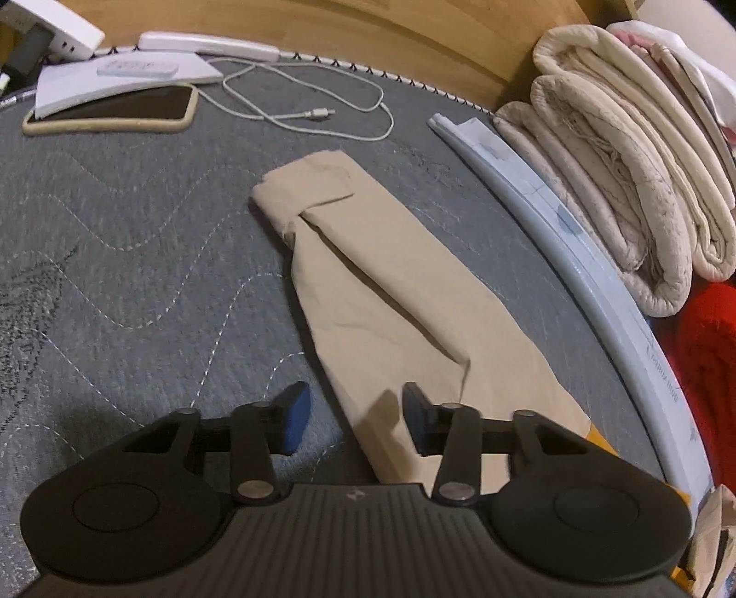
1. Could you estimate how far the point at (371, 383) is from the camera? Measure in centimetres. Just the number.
19.4
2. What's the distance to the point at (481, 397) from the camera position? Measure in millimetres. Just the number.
218
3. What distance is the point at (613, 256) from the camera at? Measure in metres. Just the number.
0.491
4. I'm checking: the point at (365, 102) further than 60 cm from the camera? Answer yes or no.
no
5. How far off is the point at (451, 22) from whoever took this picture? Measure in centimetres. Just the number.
43.9
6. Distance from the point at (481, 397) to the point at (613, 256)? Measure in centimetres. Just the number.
49.5
